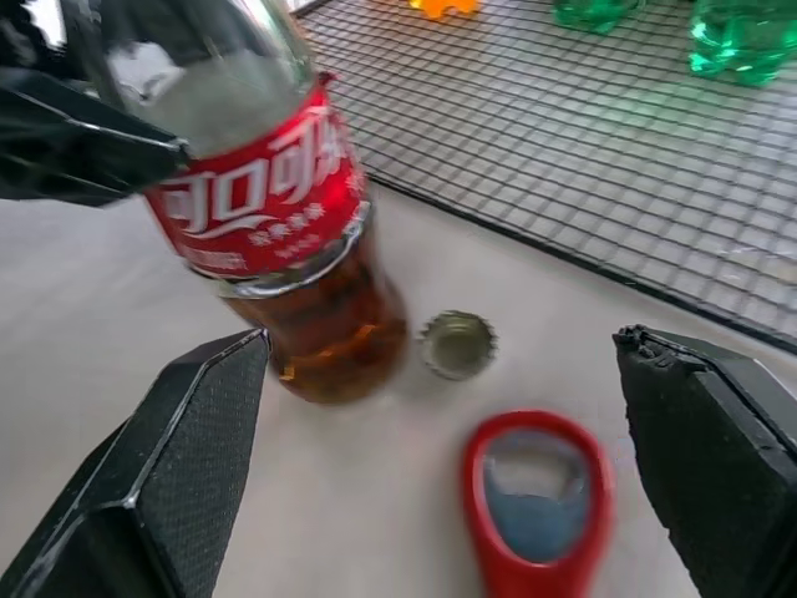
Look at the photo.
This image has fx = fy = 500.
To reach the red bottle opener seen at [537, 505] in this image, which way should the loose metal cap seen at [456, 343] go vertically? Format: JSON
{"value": "down"}
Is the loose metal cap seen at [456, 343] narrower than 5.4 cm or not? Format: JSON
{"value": true}
